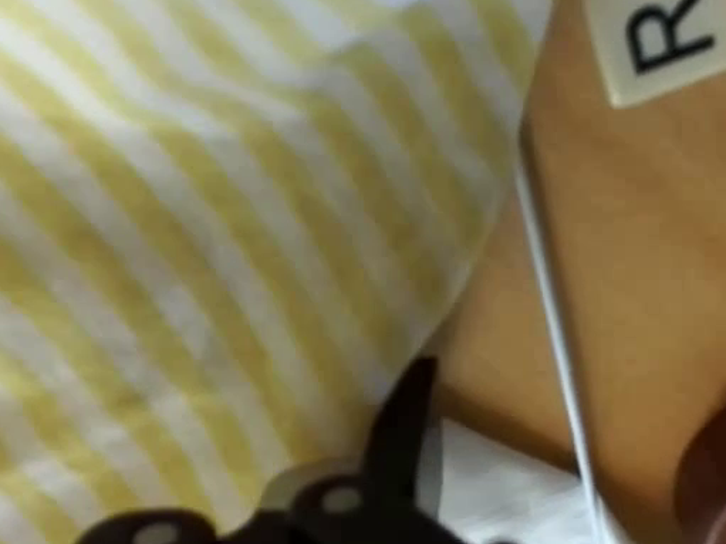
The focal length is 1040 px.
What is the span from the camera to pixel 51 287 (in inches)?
5.14

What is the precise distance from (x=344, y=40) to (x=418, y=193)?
0.025m

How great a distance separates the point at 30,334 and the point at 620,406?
0.094m

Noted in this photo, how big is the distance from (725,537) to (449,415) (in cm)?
5.2

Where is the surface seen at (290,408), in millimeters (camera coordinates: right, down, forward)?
(-9, 18, 142)

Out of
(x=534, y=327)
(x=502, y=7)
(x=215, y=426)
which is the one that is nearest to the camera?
(x=502, y=7)

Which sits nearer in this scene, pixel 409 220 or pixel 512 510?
pixel 409 220

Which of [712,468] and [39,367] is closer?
[39,367]

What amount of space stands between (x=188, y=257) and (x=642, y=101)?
0.064m

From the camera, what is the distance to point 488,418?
0.173 meters

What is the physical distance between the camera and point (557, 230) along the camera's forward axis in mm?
151

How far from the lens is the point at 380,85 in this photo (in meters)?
0.122

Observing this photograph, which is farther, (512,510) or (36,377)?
(512,510)

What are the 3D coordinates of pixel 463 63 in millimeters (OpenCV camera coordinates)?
(12, -25, 122)

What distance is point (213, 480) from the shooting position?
0.469ft

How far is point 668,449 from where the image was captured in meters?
0.181

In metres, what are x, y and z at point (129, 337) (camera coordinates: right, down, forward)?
(-0.028, 0.008, 0.135)

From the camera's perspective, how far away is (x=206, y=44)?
116 millimetres

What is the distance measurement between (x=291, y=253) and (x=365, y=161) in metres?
0.016

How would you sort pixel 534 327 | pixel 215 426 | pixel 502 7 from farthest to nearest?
pixel 534 327 → pixel 215 426 → pixel 502 7

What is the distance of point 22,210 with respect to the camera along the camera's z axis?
0.413ft

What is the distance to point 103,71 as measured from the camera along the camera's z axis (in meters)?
0.118

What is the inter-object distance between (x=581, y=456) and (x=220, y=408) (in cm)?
6.9
